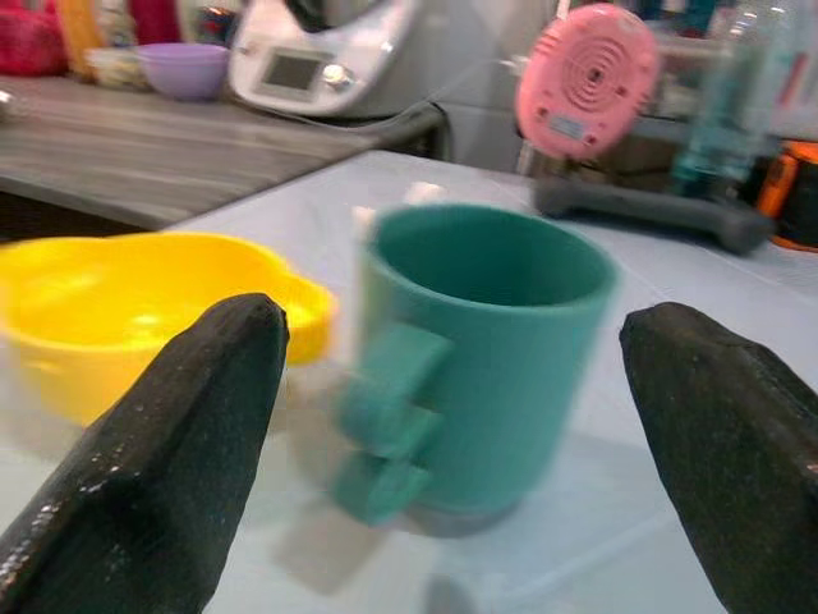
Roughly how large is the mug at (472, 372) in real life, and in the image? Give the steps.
Physical size: about 11.3 cm
Endpoints: (450, 511), (498, 209)
Size in pixels = sqrt((498 - 450)^2 + (511 - 209)^2) = 306 px
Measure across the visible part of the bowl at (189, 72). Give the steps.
Physical size: about 12.8 cm
Endpoints: (145, 72), (225, 72)
Size in pixels = 225 - 145 = 80 px
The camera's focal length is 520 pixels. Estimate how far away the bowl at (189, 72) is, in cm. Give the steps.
Distance from the camera = focal length * physical size / size in pixels = 520 * 12.8 / 80 = 83.2 cm
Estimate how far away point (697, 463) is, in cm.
7.6
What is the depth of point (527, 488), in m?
0.172
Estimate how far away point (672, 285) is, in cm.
38.5
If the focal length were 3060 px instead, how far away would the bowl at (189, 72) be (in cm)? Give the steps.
Distance from the camera = focal length * physical size / size in pixels = 3060 * 12.8 / 80 = 489.6 cm
